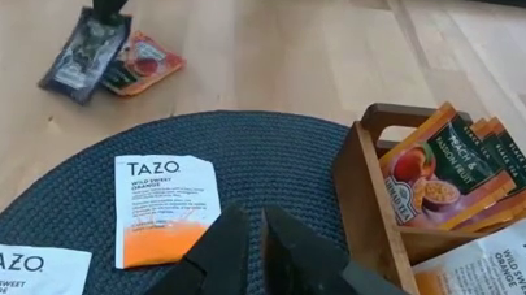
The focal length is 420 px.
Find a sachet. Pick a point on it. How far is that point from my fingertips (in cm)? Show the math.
Where the fingertips would meet: at (257, 229), depth ~ 10.9 cm
Sachet: at (83, 56), depth ~ 33.1 cm
Ahead = object depth - fingertip depth = 33.1 - 10.9 = 22.2 cm
Right of the fingertips ~ -11.5 cm
Down from the fingertips ~ -9.8 cm
Distance = sqrt(ahead**2 + right**2 + down**2) = sqrt(22.2**2 + (-11.5)**2 + (-9.8)**2) = 26.9 cm
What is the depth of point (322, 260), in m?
0.07
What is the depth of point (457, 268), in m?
0.22
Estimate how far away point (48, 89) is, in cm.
33.3
